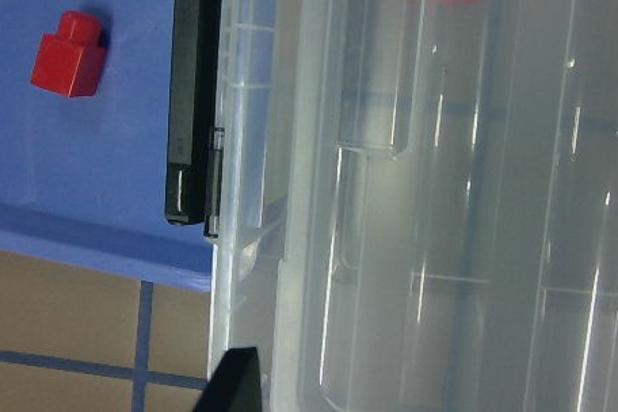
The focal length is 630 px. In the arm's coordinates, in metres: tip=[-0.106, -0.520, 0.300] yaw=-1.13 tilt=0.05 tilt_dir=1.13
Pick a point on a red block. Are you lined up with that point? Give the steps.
Red block: pixel (68, 65)
Where the gripper would land: (433, 180)
Error right in the picture ≈ -0.251 m
Error up in the picture ≈ 0.090 m
Picture right, in the arm's axes = (cos(yaw), sin(yaw)) = (cos(-1.13), sin(-1.13)) = (0.427, -0.904)
Picture up, in the arm's axes = (-sin(yaw), cos(yaw)) = (0.904, 0.427)
Move = error right × picture right + error up × picture up = -0.251 × (0.427, -0.904) + 0.090 × (0.904, 0.427) = (-0.026, 0.265) m
New position = tip + move = (-0.106, -0.520) + (-0.026, 0.265) = (-0.132, -0.255) m
Length of the move = √((-0.026)² + 0.265²) = 0.266 m
Lined up (within 0.02 m)? 0.266 ≥ 0.02, so no
